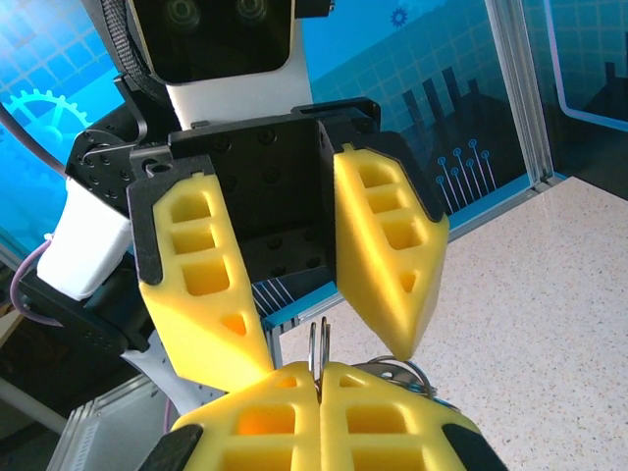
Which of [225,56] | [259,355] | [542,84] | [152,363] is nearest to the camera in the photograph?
[259,355]

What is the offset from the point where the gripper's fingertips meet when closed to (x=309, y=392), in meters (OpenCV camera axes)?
(-0.003, -0.005, -0.018)

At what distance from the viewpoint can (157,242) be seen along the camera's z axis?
0.100m

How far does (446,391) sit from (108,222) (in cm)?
51.1

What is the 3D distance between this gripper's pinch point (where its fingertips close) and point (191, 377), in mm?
34

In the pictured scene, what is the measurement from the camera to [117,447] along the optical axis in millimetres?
835

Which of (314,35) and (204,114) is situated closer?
(204,114)

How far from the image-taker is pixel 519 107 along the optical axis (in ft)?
2.515

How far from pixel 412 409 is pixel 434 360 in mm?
602

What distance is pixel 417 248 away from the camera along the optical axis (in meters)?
0.105

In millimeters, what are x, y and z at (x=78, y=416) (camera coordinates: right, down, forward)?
(-612, 459, 984)

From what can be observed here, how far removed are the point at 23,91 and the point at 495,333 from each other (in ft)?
2.822

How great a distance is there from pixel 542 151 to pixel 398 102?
1.108 ft

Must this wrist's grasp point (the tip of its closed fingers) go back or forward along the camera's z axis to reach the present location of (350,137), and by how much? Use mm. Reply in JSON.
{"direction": "forward", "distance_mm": 37}

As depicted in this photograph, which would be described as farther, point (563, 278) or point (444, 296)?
point (444, 296)

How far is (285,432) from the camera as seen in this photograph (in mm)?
73

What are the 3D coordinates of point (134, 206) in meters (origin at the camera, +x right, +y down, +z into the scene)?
(-0.051, -0.009, 0.107)

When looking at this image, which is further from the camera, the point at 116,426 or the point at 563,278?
the point at 116,426

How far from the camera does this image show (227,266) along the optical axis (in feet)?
0.322

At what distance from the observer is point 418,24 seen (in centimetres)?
68.1

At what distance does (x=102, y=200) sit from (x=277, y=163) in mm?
189

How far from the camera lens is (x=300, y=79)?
0.139 meters

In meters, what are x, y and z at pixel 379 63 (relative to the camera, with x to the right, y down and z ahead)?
(0.117, -0.324, 0.704)

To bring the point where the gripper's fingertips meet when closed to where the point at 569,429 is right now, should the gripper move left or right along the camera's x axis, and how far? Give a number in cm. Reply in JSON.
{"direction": "right", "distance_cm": 30.7}

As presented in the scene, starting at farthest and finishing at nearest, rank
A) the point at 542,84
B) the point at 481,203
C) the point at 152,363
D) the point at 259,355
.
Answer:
the point at 481,203, the point at 542,84, the point at 152,363, the point at 259,355

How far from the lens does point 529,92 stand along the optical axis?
74.6 centimetres

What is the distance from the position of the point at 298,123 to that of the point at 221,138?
0.091 ft
